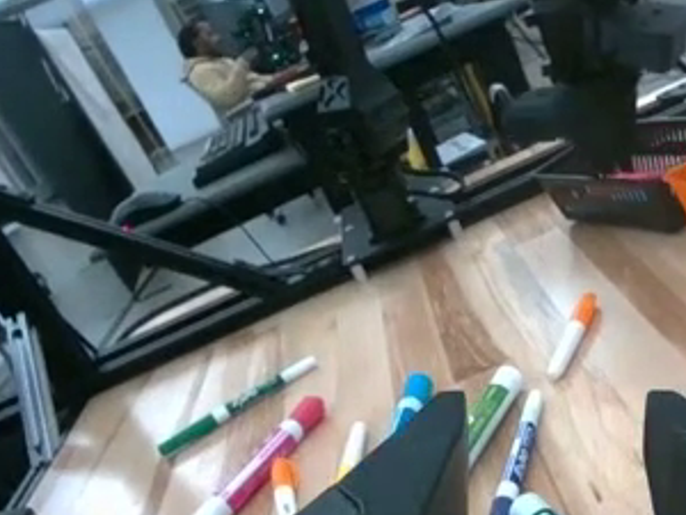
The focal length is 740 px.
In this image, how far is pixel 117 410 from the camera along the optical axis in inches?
28.94

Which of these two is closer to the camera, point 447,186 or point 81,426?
point 81,426

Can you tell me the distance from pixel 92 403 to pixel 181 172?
707mm

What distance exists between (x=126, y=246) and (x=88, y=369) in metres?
0.142

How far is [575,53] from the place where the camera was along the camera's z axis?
533 mm

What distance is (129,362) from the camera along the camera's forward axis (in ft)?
2.621

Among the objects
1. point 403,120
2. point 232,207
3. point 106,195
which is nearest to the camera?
point 403,120

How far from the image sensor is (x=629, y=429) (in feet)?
1.181

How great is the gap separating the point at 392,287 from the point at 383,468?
616 millimetres

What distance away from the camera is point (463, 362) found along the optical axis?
507 millimetres

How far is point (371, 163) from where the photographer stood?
739 mm

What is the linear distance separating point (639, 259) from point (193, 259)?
1.421ft

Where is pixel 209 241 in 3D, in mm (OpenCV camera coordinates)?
(-199, -24, 1210)

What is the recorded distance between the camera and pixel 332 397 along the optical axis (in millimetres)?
554

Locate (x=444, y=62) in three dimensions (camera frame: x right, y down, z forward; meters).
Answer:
(0.169, -0.316, 1.207)

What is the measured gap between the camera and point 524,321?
516mm

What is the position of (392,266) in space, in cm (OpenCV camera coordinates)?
(5.2, 0.9, 74.3)

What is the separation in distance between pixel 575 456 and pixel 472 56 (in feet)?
3.131

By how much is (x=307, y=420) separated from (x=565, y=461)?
0.208m

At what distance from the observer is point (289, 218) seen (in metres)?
1.153

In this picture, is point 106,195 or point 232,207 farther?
point 106,195

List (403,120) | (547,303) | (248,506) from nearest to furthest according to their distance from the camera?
(248,506)
(547,303)
(403,120)

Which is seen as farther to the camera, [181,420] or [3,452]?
[3,452]
